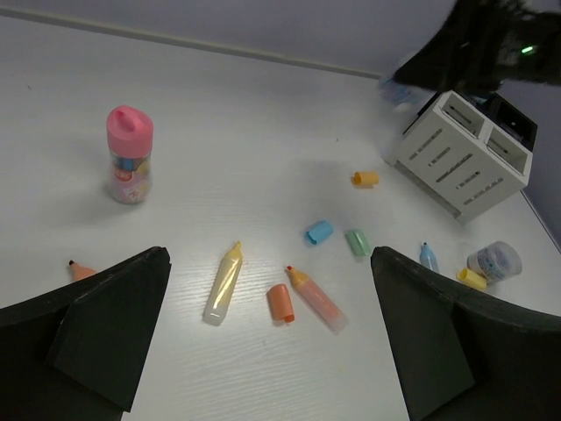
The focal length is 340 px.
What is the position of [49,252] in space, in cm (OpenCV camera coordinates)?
(-23.9, 3.8, 34.8)

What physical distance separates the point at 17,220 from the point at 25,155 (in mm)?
85

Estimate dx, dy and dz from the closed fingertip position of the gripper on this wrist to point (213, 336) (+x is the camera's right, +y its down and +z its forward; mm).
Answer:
(-69, 114, 219)

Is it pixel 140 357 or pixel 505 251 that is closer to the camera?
pixel 140 357

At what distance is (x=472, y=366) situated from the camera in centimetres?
7.2

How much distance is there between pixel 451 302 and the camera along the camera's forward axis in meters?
0.084

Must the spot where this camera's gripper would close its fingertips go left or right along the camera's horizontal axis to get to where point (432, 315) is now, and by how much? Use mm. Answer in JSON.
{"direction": "right", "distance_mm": 46}

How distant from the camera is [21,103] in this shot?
0.419m

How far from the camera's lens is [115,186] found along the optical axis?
376 millimetres

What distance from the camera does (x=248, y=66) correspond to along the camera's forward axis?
62.2 cm

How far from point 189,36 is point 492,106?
56.7cm

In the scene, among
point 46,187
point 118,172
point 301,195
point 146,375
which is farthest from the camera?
point 301,195

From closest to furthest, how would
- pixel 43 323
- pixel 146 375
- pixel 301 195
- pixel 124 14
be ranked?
pixel 43 323 < pixel 146 375 < pixel 301 195 < pixel 124 14

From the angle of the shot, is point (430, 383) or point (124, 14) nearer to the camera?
point (430, 383)

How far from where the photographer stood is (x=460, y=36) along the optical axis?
34.0cm

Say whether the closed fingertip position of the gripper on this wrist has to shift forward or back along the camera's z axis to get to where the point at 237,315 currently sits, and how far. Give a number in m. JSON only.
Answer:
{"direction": "forward", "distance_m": 0.240}

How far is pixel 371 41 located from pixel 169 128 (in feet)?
1.632

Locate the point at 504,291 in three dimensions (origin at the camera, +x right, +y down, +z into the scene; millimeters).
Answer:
(374, 129, 574)

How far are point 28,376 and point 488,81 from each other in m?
0.426

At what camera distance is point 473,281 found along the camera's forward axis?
21.10 inches

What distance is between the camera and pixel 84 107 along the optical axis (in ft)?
1.475

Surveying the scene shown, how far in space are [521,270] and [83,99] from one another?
69.1 cm

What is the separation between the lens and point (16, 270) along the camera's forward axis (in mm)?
329

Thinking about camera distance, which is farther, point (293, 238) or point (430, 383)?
point (293, 238)

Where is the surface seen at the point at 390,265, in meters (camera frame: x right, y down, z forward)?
(0.040, 0.019, 0.128)

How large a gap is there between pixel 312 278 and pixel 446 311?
371mm

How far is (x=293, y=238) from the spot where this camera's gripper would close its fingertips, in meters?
0.321
